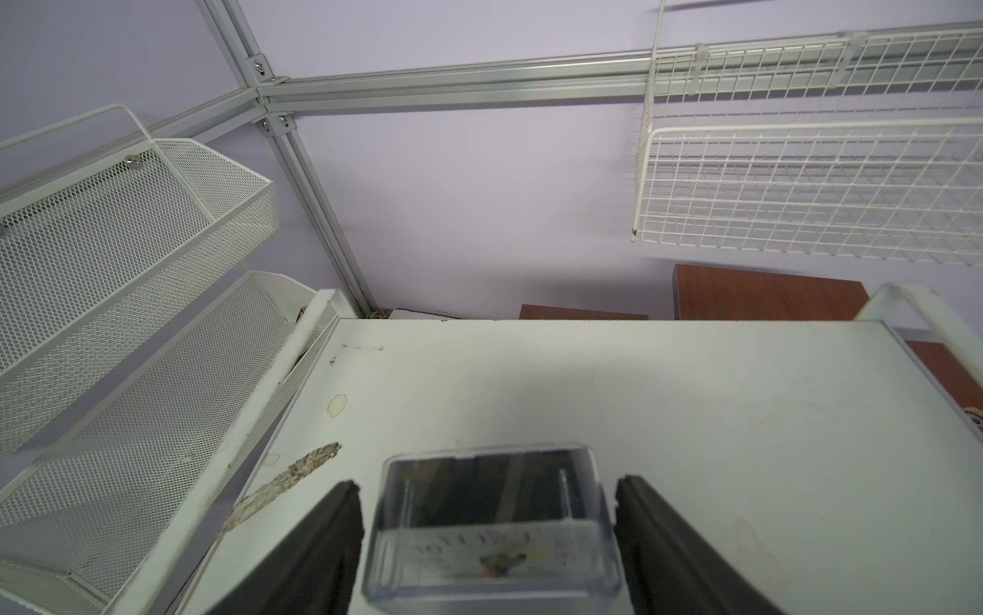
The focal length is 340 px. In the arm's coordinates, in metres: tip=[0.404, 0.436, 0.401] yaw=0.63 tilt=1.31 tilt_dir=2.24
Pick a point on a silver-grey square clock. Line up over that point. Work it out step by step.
Silver-grey square clock: at (490, 510)
Going straight down, the gripper lands at: (488, 496)
Error right in the image: about 0.002 m
Error up in the image: about -0.008 m
Image right, in the arm's axes = (cos(yaw), sin(yaw)) = (cos(0.63), sin(0.63)) = (0.808, 0.589)
Image up, in the arm's axes = (-sin(yaw), cos(yaw)) = (-0.589, 0.808)
Move = error right * image right + error up * image up = 0.002 * (0.808, 0.589) + (-0.008) * (-0.589, 0.808) = (0.006, -0.005) m
Target = tip + move = (0.404, 0.436) + (0.006, -0.005) = (0.410, 0.431) m
Length of the move = sqrt(0.006^2 + (-0.005)^2) = 0.008 m
Lined up before the move (within 0.02 m)? 0.008 < 0.02, so yes
